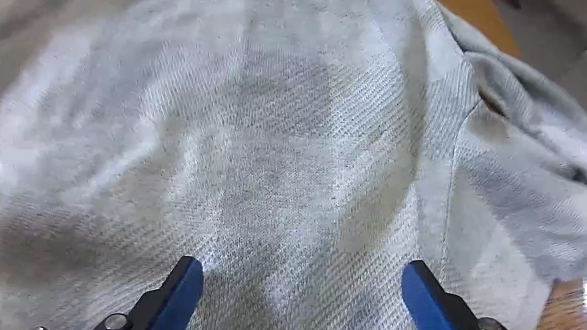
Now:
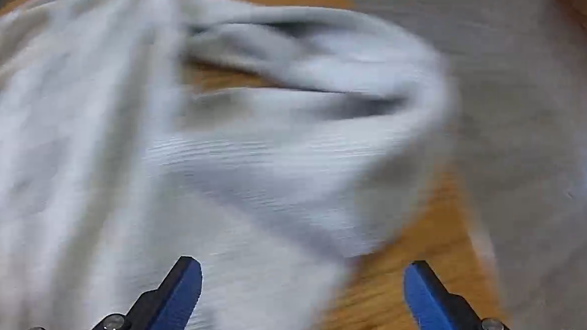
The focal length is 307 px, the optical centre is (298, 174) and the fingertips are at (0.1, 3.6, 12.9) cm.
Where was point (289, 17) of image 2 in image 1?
[526, 75]
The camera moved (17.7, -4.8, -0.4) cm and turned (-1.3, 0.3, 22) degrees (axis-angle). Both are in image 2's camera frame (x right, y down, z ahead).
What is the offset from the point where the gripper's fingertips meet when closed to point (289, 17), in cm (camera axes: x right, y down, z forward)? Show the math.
Same point in image 1: (526, 75)
Lens distortion: too large to triangulate
Depth ≈ 22.9 cm
Right of the camera ≈ -0.8 cm
Down from the camera ≈ -12.9 cm
Offset = (right, down, depth) − fingertips = (-0.8, -12.9, 22.9) − (0.1, 3.6, 12.9) = (-0.9, -16.5, 10.0) cm
If I closed now, would that point be between the fingertips? no
